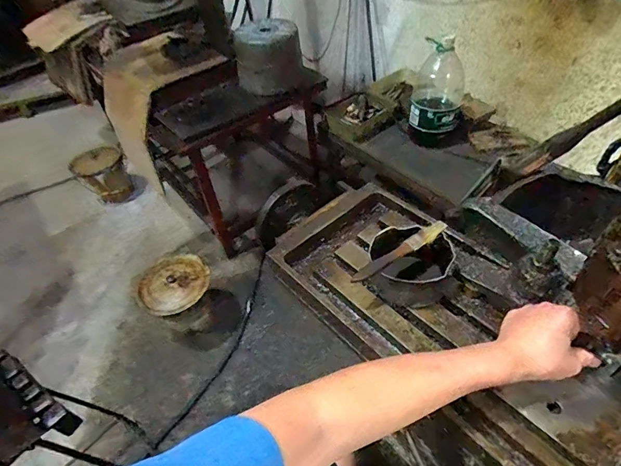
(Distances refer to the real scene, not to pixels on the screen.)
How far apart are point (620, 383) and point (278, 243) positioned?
0.457 meters

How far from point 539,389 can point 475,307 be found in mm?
120

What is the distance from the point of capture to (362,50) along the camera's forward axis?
2.022m

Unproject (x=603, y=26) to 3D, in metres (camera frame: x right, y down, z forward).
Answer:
(0.925, -0.653, 1.239)

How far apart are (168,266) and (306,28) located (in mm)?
1433

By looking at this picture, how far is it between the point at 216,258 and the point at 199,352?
17.74 inches

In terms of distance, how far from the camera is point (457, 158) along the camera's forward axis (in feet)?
5.103

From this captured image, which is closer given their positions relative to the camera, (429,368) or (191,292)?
(429,368)

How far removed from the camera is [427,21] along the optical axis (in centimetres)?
176.3

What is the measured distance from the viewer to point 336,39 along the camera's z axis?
2.041 meters

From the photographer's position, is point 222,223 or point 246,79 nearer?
point 246,79

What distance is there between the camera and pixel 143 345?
1528mm

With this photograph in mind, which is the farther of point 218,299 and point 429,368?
point 218,299

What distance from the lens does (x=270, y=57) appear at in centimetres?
132.3

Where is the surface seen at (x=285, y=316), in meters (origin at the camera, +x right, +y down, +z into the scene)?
(-0.100, 0.330, 1.549)

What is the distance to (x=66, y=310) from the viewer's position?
1616mm

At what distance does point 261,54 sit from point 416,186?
803 millimetres

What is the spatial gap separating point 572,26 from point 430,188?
706mm

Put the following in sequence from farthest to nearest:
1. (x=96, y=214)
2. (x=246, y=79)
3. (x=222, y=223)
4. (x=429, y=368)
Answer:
(x=96, y=214) > (x=222, y=223) > (x=246, y=79) > (x=429, y=368)

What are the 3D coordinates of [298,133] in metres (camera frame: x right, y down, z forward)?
(-0.077, -0.627, 2.483)

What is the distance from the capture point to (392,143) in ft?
5.231

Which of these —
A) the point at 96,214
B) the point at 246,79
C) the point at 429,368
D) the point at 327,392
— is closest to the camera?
the point at 327,392

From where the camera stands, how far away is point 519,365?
1.234ft
